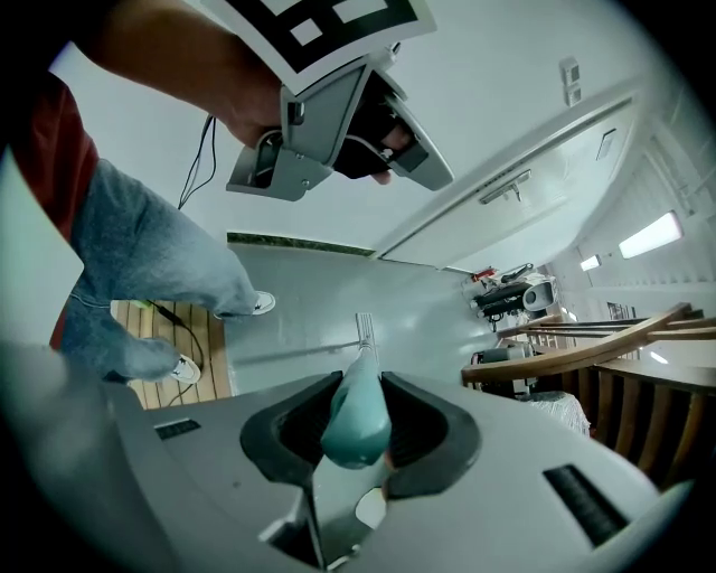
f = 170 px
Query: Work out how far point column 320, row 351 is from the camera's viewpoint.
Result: Maybe 39.9 inches.
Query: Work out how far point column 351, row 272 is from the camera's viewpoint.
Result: Maybe 54.9 inches.
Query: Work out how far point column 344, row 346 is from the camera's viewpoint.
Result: Maybe 44.0 inches.
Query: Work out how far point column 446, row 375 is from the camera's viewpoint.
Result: Maybe 64.3 inches.
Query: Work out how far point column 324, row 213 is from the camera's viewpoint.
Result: Maybe 37.6 inches.
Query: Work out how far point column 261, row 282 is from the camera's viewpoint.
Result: Maybe 37.8 inches.
